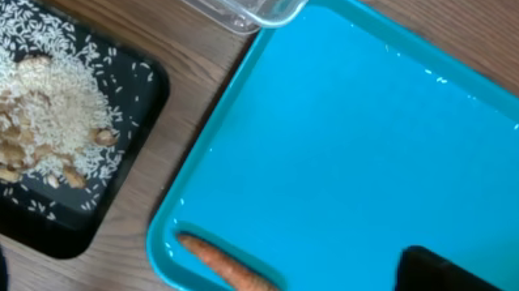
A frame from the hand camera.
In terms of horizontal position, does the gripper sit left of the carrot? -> Yes.
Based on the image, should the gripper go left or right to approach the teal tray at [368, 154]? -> right
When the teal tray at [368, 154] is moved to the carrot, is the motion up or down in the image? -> down
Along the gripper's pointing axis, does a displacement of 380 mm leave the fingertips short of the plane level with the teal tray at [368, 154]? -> No.
